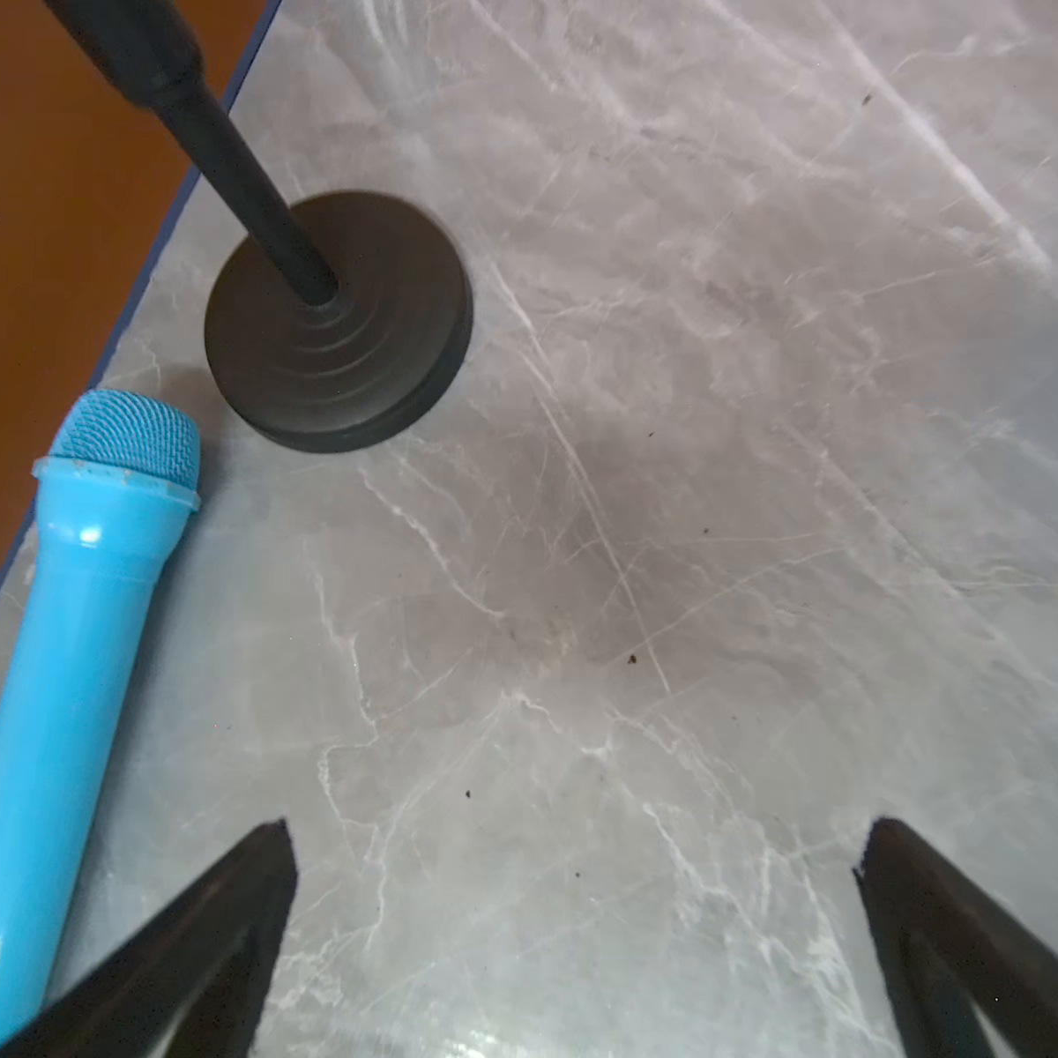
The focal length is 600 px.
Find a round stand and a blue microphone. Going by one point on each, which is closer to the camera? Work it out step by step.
Round stand: at (332, 376), depth ≈ 24.1 cm
Blue microphone: at (121, 468), depth ≈ 20.5 cm
Compare the depths: 20.5 < 24.1
Closer: blue microphone
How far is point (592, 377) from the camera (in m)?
0.249
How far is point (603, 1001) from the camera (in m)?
0.189
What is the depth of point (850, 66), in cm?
28.2
